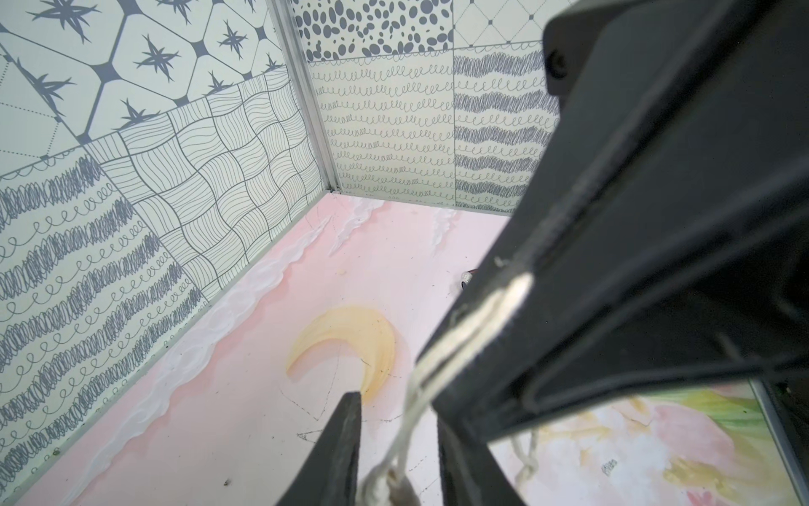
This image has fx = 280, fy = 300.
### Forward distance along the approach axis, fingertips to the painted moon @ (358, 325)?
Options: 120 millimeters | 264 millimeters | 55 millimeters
264 millimeters

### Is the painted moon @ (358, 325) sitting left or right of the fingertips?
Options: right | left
left

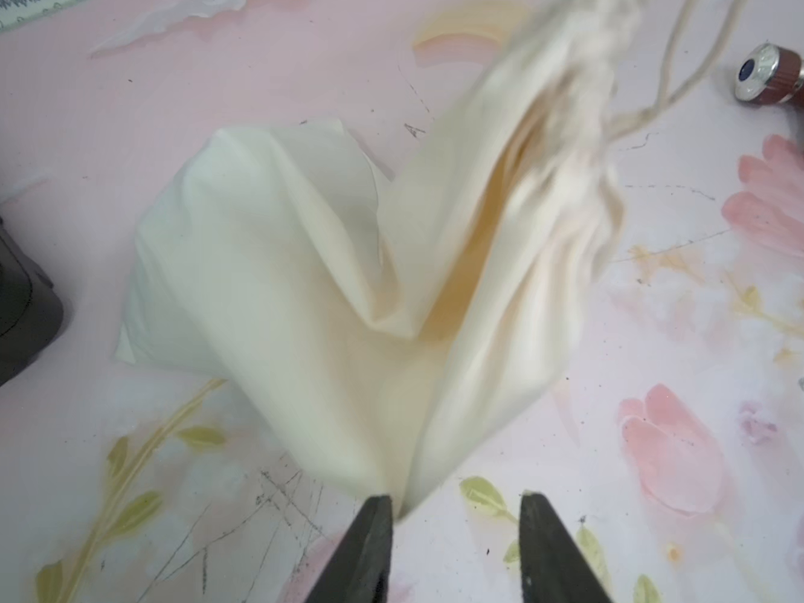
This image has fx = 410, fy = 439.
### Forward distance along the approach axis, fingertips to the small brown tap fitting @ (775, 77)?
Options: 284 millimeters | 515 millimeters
284 millimeters

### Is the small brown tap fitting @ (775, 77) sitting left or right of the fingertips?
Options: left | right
right

